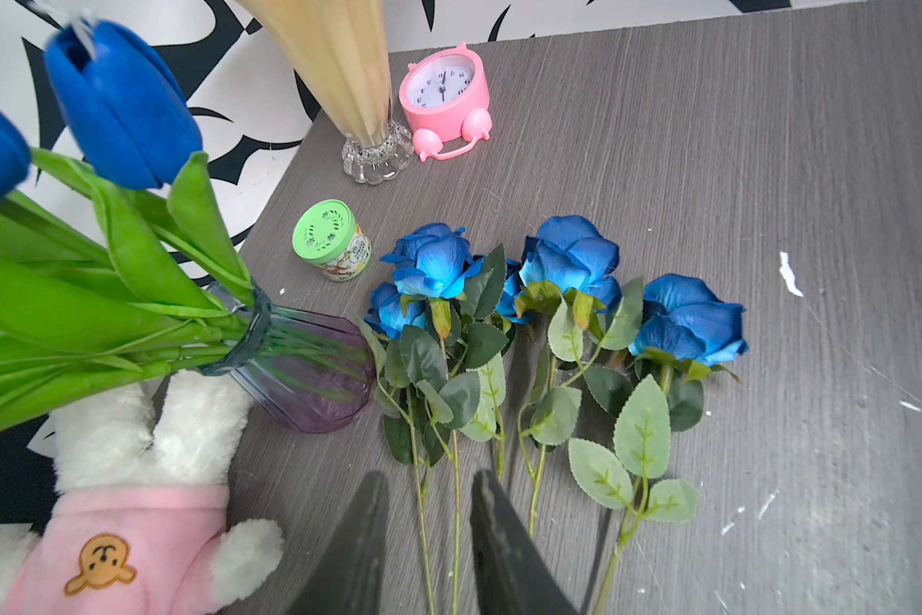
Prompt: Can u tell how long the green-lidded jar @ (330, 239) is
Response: 8.3 centimeters

